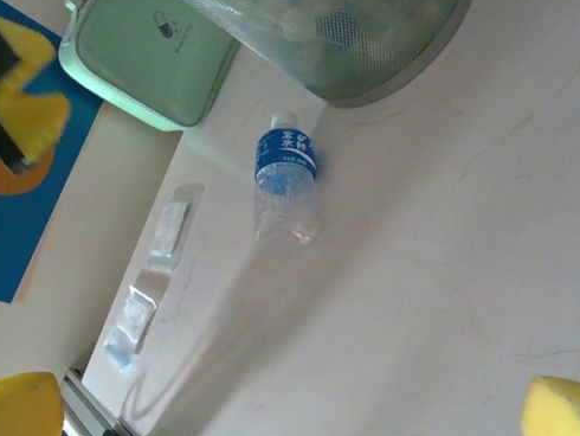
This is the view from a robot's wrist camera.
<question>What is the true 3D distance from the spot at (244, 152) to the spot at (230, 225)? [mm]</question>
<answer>112 millimetres</answer>
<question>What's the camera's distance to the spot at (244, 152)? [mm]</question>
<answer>639 millimetres</answer>
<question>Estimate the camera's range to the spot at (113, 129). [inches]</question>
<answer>31.2 inches</answer>
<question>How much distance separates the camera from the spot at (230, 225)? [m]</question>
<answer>0.590 metres</answer>
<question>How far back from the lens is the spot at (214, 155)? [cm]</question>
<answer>69.6 centimetres</answer>
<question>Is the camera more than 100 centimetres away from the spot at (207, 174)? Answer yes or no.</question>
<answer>no</answer>
